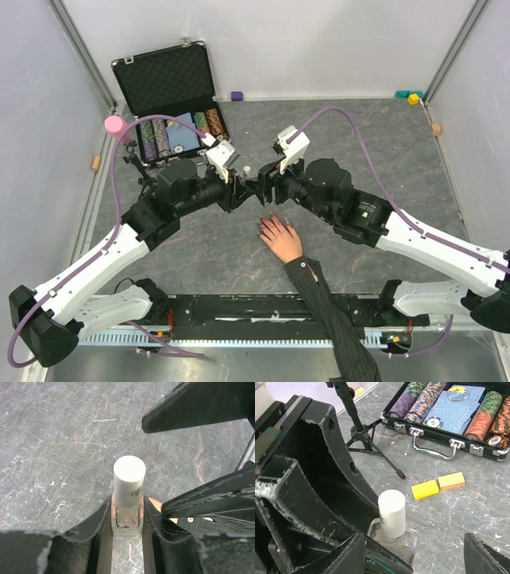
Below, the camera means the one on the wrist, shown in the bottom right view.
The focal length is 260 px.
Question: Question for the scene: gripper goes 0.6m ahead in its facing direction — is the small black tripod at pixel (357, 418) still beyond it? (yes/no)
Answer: no

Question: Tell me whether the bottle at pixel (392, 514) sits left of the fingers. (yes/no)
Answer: yes

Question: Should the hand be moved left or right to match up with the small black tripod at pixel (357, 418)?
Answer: left

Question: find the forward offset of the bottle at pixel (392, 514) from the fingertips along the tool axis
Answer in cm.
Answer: 1.0cm

